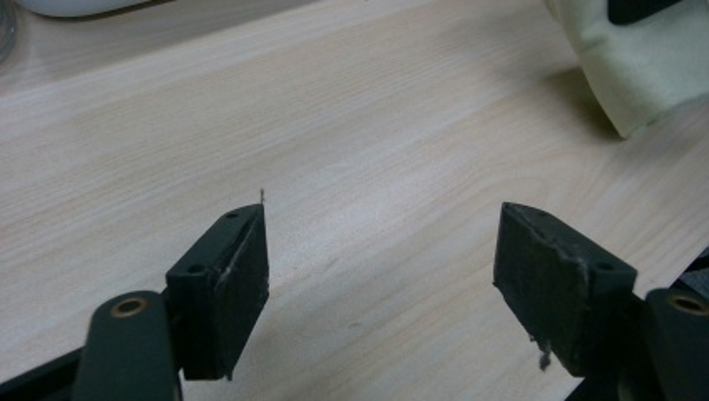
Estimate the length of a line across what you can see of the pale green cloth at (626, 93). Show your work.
Real size ≈ 5.0 cm
Edges: (626, 25), (626, 136)
Apparent size = 136 − 25 = 111 px
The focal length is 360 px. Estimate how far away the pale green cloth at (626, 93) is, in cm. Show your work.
Depth = focal length × real size / apparent size = 360 × 5.0 / 111 = 16.2 cm
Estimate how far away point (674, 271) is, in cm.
15.1
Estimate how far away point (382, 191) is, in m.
0.150
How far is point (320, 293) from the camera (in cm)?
12.5
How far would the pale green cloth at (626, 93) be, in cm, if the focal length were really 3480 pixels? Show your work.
Depth = focal length × real size / apparent size = 3480 × 5.0 / 111 = 156.8 cm
